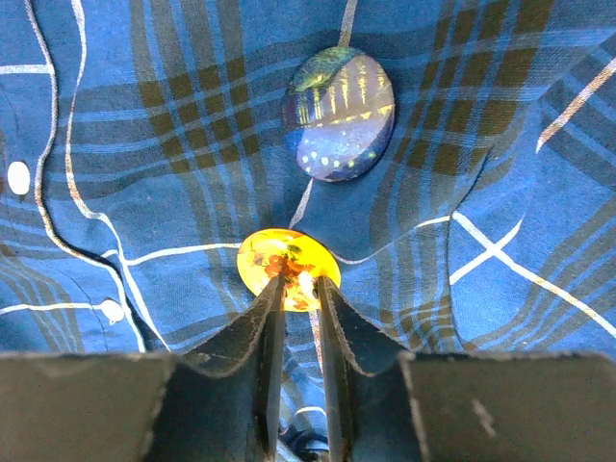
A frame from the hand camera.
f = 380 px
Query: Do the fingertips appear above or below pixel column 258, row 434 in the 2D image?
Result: In the 2D image, the fingertips are above pixel column 258, row 434.
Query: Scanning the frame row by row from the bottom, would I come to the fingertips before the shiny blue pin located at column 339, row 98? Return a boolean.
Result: True.
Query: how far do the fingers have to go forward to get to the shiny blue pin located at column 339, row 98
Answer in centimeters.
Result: 2.5 cm more.
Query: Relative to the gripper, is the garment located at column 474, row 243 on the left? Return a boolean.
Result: false
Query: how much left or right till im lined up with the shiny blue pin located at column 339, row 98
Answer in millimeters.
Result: Roughly 12 mm to the right.
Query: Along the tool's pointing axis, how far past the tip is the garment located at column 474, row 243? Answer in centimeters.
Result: About 0.6 cm.
